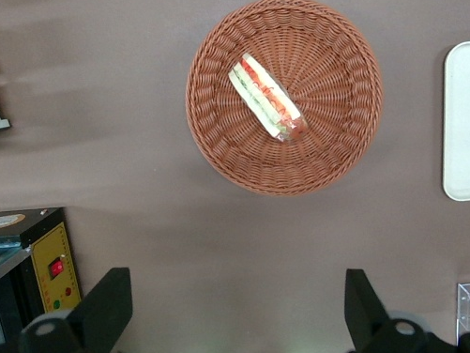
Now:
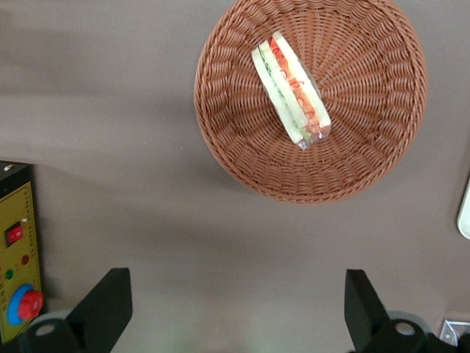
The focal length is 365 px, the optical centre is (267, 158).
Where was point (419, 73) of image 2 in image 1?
[370, 62]
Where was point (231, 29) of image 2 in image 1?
[207, 58]
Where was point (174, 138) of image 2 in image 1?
[179, 161]
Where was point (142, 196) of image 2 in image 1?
[160, 218]
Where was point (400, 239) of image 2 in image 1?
[396, 214]
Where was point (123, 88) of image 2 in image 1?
[129, 127]
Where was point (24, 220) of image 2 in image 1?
[63, 255]
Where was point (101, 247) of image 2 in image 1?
[132, 271]
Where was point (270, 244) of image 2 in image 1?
[280, 240]
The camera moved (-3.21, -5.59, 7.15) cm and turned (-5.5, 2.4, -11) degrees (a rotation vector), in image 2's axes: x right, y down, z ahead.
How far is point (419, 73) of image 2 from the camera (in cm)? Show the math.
Same point in image 1: (370, 62)
Lens distortion: small
With the camera's turn undone = (370, 62) rotated by (5.5, -2.4, 11) degrees = (376, 46)
Disparity in x = 376 - 419 = -43 px
Pixels from centre = 376 - 267 = 109 px
Depth = (focal length · move right - pixels from centre · move ahead) / disparity = (365 · (-3.21) - 109 · 7.15) / (-43) = (-1171.65 - 779.35) / (-43) = -1951 / (-43) = 45.4 cm
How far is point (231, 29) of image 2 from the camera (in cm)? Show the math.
Same point in image 1: (207, 58)
Lens distortion: small
With the camera's turn undone = (207, 58) rotated by (5.5, -2.4, 11) degrees = (214, 7)
Disparity in y = 7 - 29 = -22 px
Pixels from centre = 7 - 158 = -151 px
Depth = (focal length · move down - pixels from centre · move ahead) / disparity = (365 · (-5.59) - (-151) · 7.15) / (-22) = (-2040.35 - (-1079.65)) / (-22) = -960.7 / (-22) = 43.7 cm
